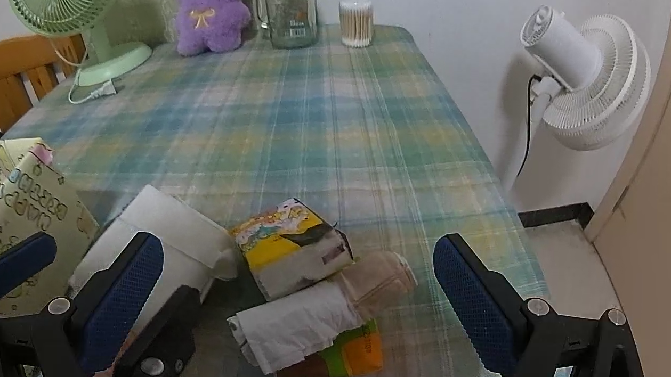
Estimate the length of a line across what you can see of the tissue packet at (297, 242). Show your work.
Real size ≈ 4.7 cm
Endpoints: (249, 268), (330, 225)
Size in pixels = √((330 − 249)² + (268 − 225)²) = 92 px
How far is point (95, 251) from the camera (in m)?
0.156
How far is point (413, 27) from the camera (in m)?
0.602
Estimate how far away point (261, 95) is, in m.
0.404
